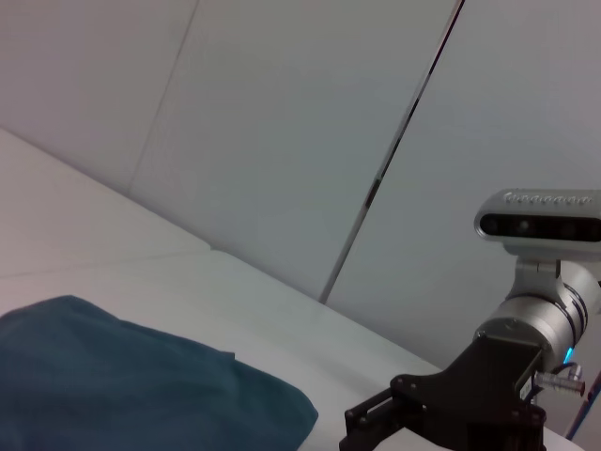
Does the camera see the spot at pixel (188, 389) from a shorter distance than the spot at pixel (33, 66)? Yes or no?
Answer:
yes
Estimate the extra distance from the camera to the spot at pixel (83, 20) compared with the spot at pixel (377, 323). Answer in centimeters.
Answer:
13.2
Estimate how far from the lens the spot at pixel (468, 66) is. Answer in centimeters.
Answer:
78.7
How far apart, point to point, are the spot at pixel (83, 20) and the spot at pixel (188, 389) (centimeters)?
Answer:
76.9
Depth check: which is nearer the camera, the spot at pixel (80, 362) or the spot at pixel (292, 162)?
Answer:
spot at pixel (80, 362)
